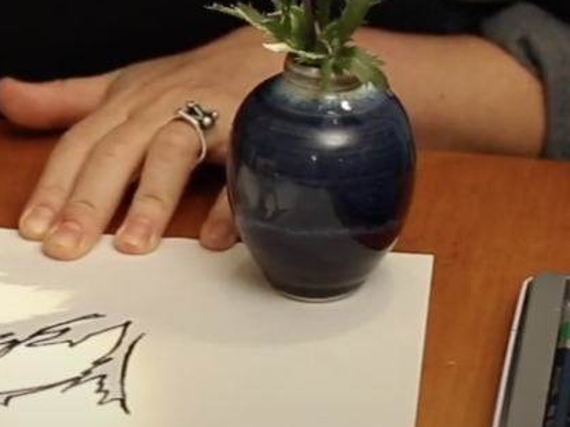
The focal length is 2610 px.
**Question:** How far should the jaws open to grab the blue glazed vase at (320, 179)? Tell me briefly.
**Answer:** roughly 0.068 metres

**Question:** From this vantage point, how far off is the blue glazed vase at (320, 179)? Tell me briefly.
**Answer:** About 0.964 metres.

